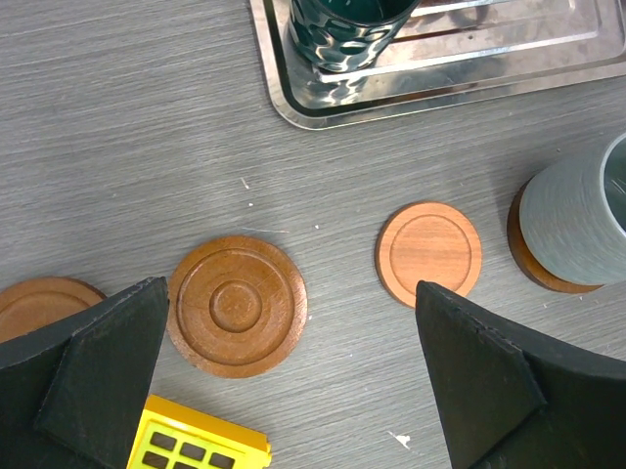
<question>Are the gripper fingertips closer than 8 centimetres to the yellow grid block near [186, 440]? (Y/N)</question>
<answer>N.</answer>
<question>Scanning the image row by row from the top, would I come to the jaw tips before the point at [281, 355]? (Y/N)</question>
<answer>Y.</answer>
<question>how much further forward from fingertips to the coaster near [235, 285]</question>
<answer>9.9 centimetres.</answer>
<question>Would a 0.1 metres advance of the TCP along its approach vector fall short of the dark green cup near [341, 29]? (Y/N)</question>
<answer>Y.</answer>
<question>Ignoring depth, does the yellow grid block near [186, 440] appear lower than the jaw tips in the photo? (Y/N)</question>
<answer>Y.</answer>
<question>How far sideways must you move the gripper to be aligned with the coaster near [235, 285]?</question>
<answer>4.5 centimetres to the left.</answer>
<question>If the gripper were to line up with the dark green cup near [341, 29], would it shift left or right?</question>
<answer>Right.</answer>
